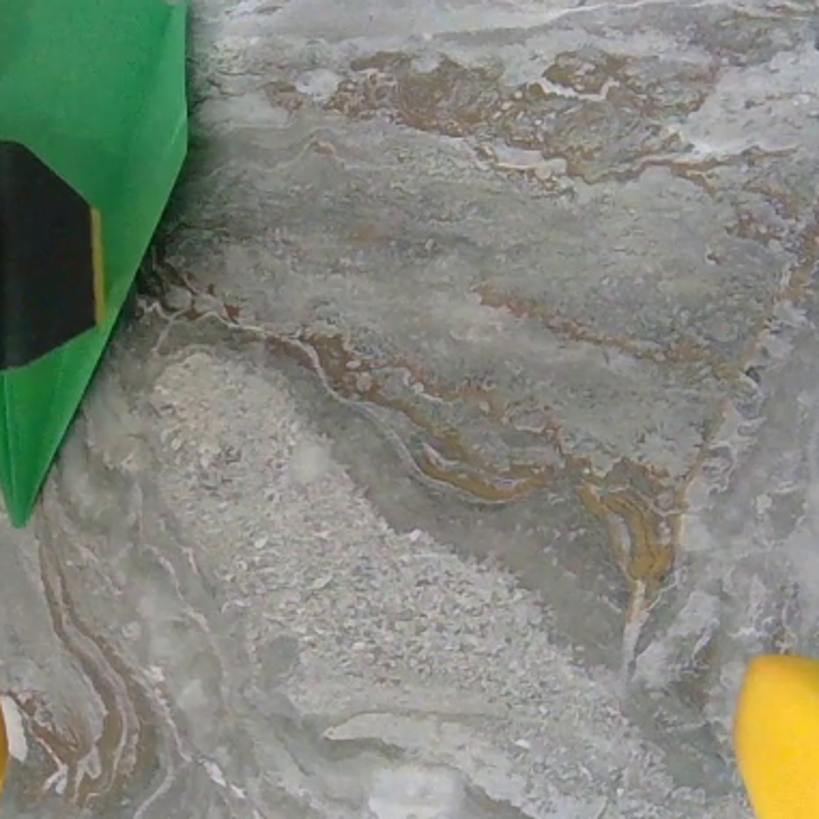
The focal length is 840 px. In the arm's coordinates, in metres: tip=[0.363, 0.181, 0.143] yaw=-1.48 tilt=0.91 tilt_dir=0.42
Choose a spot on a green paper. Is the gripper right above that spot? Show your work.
Green paper: at (80, 82)
Going straight down, the gripper lands at: (571, 720)
Error right in the picture ≈ -0.135 m
Error up in the picture ≈ 0.205 m
Picture right, in the arm's axes = (cos(yaw), sin(yaw)) = (cos(-1.48), sin(-1.48)) = (0.091, -0.996)
Picture up, in the arm's axes = (-sin(yaw), cos(yaw)) = (0.996, 0.091)
Move = error right × picture right + error up × picture up = -0.135 × (0.091, -0.996) + 0.205 × (0.996, 0.091) = (0.192, 0.153) m
Goal = tip + move = (0.363, 0.181) + (0.192, 0.153) = (0.555, 0.334) m
Distance to move = √(0.192² + 0.153²) = 0.246 m
Lined up (within 0.02 m)? 0.246 ≥ 0.02, so no
